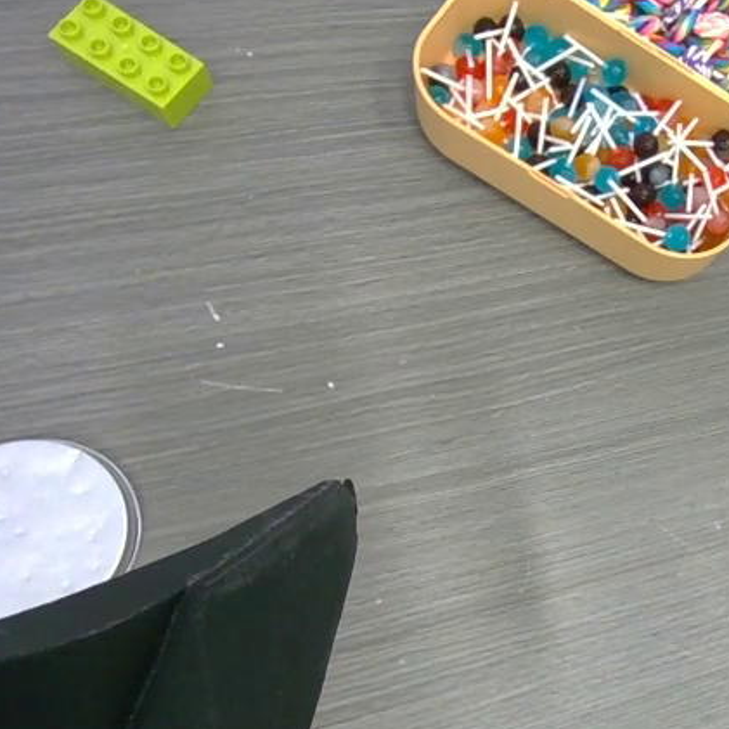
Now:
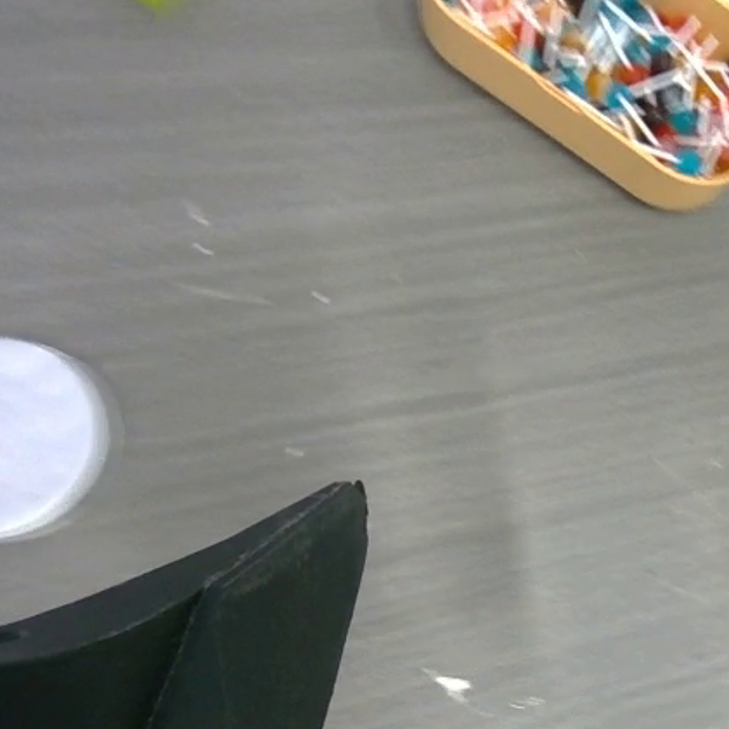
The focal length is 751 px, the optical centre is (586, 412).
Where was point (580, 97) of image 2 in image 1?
[570, 181]
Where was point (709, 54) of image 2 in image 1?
[691, 132]
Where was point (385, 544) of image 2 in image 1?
[395, 618]
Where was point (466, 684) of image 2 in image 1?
out of view
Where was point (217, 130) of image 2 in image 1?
[230, 232]
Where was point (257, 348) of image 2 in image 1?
[271, 436]
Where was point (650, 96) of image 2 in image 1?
[636, 174]
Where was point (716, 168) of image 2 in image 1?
[703, 241]
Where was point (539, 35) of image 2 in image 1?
[529, 125]
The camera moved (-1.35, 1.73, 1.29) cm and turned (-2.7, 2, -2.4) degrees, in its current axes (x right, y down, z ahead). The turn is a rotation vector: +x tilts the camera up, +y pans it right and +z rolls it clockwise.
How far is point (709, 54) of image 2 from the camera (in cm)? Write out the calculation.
Match in image 1: (691, 132)
Lens distortion: small
Without the rotation = (691, 132) rotated by (2.7, -2, 2.4) degrees = (679, 97)
Parallax in y = 97 - 54 = 43 px
Pixels from centre = 97 - 412 = -315 px
Depth = (focal length × move down - pixels from centre × move ahead) / parallax = (751 × 1.73 - (-315) × 1.29) / 43 = (1299.23 - (-406.35)) / 43 = 1705.58 / 43 = 39.7 cm
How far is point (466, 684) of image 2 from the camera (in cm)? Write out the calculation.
Match in image 1: out of view, so can't triangulate
Estimated depth ≈ 34.1 cm
